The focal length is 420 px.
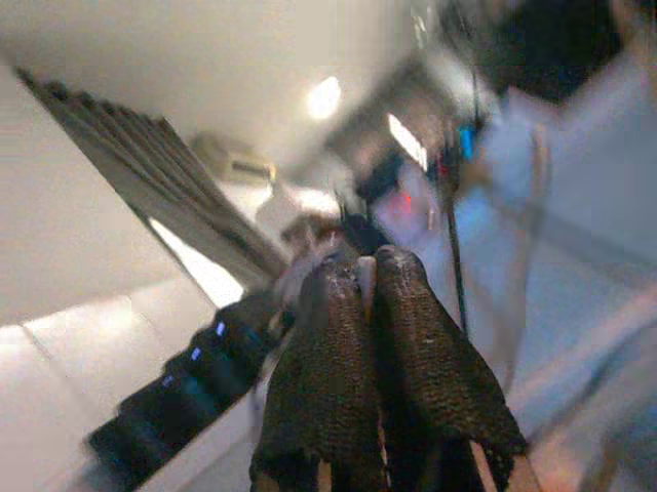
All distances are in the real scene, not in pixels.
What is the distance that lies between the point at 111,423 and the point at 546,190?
676mm

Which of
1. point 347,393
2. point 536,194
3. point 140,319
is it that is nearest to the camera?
point 347,393

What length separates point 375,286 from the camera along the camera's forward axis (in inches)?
3.25

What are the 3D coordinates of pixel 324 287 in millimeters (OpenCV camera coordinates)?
(-1, 7, 78)

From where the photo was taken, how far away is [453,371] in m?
0.061

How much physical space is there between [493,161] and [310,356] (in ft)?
1.213

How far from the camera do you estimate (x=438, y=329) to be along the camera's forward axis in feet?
0.220

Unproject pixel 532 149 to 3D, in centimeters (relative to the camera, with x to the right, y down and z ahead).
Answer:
(18.1, -9.1, 37.1)

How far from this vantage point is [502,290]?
41.2 centimetres

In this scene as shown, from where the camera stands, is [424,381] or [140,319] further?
[140,319]

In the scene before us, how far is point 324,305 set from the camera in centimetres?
7.3

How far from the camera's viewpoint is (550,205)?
397mm

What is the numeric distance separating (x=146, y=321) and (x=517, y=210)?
0.847 meters

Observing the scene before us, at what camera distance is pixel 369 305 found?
0.268 ft

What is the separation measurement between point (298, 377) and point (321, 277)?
25mm

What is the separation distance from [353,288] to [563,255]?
391 mm

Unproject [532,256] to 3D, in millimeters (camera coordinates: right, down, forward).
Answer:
(197, 7, 405)

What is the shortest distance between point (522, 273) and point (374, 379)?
1.281 ft

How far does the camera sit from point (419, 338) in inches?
2.57

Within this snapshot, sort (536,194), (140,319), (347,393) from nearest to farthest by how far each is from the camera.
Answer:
(347,393) → (536,194) → (140,319)

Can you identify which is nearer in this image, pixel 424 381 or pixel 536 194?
pixel 424 381

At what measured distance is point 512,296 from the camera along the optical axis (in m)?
0.412
